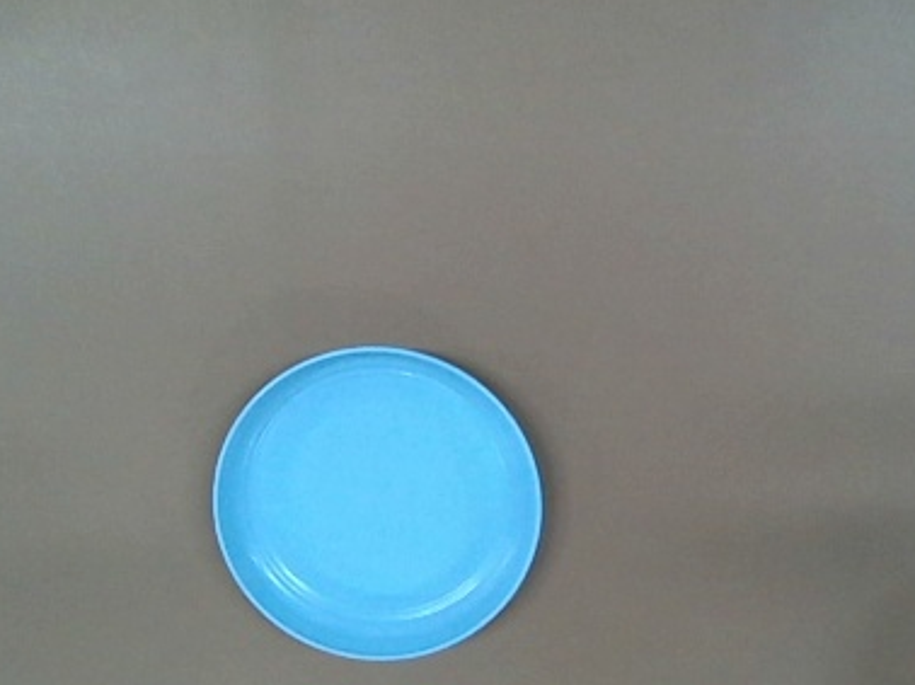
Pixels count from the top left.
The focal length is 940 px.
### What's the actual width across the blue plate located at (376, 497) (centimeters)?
19.6 cm.

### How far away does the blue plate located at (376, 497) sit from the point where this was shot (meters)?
0.580 m.

